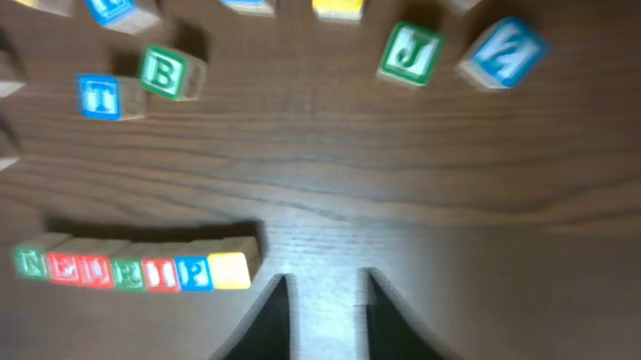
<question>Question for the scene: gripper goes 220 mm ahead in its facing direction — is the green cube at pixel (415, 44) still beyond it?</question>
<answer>no</answer>
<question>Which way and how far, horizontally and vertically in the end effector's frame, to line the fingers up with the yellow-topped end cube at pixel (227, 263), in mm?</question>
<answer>70 mm to the left; 94 mm down</answer>
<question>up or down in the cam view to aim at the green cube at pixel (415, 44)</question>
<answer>up</answer>
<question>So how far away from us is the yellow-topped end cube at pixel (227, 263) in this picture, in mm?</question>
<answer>252 mm</answer>
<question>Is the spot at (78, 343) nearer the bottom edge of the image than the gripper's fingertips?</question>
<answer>yes</answer>
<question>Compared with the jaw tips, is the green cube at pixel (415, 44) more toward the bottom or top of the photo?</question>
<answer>top</answer>
